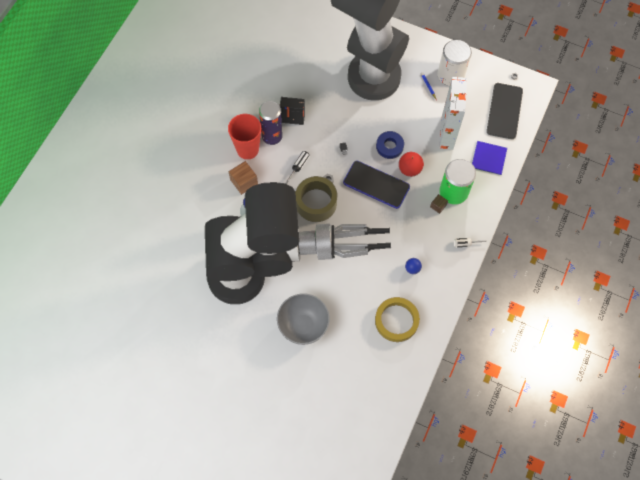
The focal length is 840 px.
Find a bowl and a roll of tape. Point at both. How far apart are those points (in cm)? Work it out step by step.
Bowl: at (303, 319), depth ≈ 198.3 cm
Roll of tape: at (401, 303), depth ≈ 198.1 cm
Difference across the image ≈ 23.3 cm
Depth difference = 198.3 - 198.1 = 0.2 cm
Straight-line distance = √(difference across the image² + depth difference²) = √(23.3² + 0.2²) = 23.3 cm
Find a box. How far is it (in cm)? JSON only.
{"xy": [453, 113], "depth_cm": 200.3}
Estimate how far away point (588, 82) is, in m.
3.291
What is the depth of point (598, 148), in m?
3.180
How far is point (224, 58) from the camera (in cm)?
226.5
